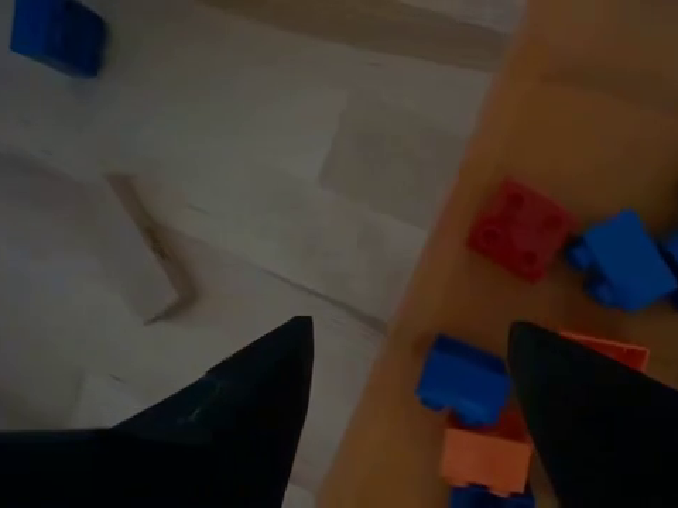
Q1. Where would you grab the small blue brick @ (464,381), its left or right side, to pull it in toward the middle of the image?
A1. Left.

Q2. The arm nudges the small blue brick @ (464,381) directly toward the wooden block @ (140,263). In which image direction does the small blue brick @ (464,381) move, right or left?
A2. Left.

